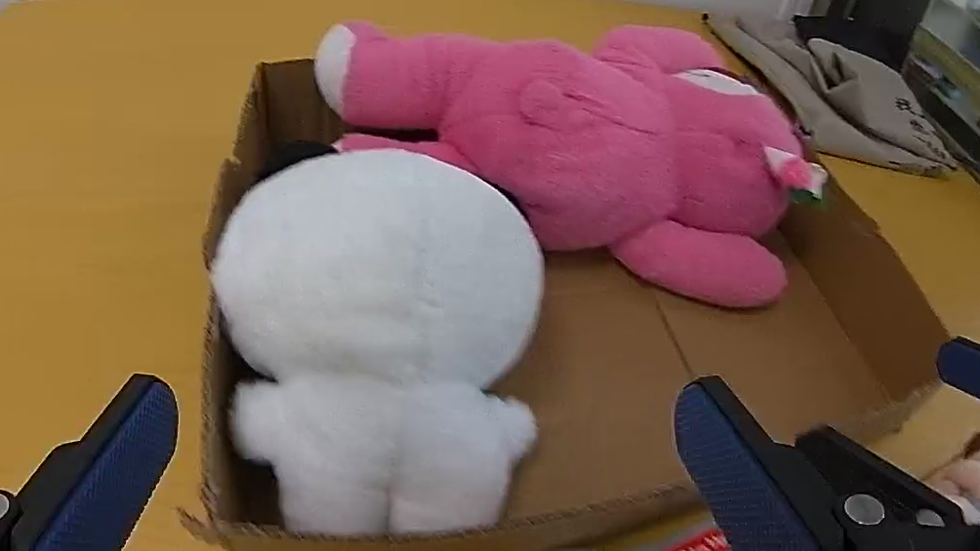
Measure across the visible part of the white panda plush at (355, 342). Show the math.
Physical span ~ 13.7 cm
Endpoints: (235, 348), (531, 335)
Apparent span = sqrt((531 - 235)**2 + (348 - 335)**2) = 296 px
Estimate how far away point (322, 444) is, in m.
0.234
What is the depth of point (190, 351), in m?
0.335
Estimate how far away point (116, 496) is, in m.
0.080
